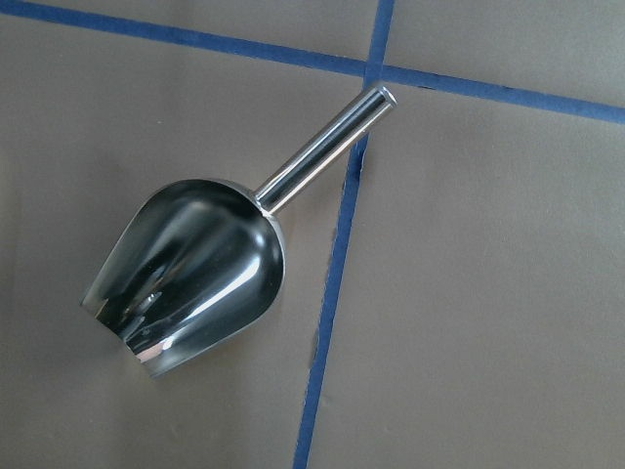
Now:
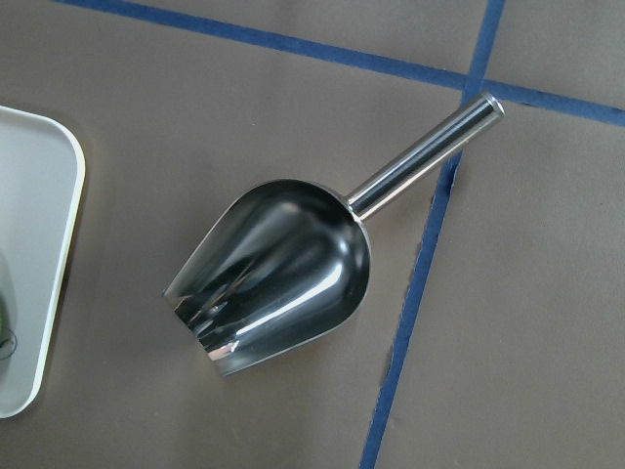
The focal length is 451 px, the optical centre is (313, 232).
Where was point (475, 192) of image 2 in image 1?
[383, 176]
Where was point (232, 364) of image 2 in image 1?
[163, 364]
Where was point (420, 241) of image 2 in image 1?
[335, 227]
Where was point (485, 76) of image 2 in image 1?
[384, 62]
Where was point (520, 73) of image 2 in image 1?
[416, 58]
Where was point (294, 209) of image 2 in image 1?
[206, 206]
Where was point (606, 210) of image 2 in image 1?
[503, 183]
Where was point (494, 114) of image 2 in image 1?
[386, 103]
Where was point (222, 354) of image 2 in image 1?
[151, 354]
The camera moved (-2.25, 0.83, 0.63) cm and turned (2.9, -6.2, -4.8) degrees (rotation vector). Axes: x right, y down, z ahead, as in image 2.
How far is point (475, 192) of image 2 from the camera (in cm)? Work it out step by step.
Same point in image 1: (383, 176)
Lens distortion: small
Without the rotation = (383, 176) rotated by (-2.9, 6.2, 4.8) degrees = (437, 206)
Parallax in x = 437 - 475 = -38 px
Pixels from centre = 437 - 313 = 124 px
Depth = (focal length * move right - pixels from centre * move ahead) / parallax = (451 * (-2.25) - 124 * 0.63) / (-38) = (-1014.75 - 78.12) / (-38) = -1092.87 / (-38) = 28.8 cm
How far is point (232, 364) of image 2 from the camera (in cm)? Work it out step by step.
Same point in image 1: (163, 364)
Lens distortion: small
Without the rotation = (163, 364) rotated by (-2.9, 6.2, 4.8) degrees = (202, 374)
Parallax in x = 202 - 232 = -30 px
Pixels from centre = 202 - 313 = -111 px
Depth = (focal length * move right - pixels from centre * move ahead) / parallax = (451 * (-2.25) - (-111) * 0.63) / (-30) = (-1014.75 - (-69.93)) / (-30) = -944.82 / (-30) = 31.5 cm
